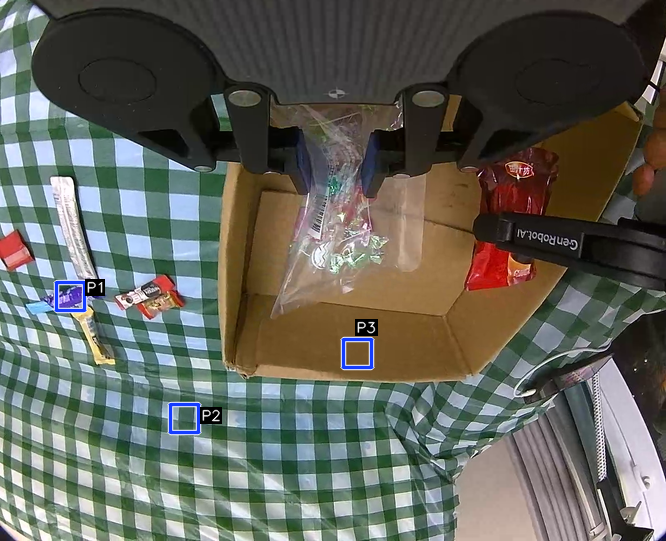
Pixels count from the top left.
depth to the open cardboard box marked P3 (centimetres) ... 31.4
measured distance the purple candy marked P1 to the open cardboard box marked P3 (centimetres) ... 38.2
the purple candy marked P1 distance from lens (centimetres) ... 30.3
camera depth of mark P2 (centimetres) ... 44.0
